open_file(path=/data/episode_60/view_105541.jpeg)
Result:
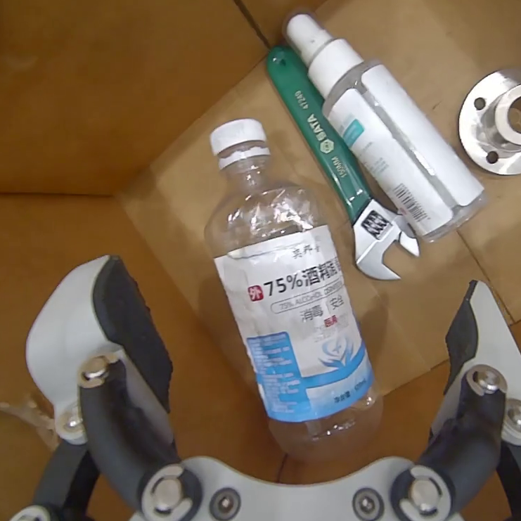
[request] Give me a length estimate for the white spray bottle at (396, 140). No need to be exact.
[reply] approximately 6 in
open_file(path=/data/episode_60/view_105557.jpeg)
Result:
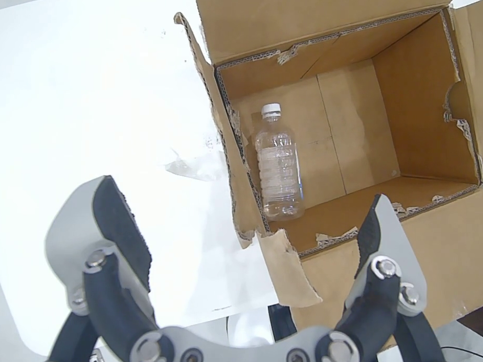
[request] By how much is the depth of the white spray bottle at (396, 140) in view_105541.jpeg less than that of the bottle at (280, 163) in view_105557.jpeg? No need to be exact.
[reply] 9 in
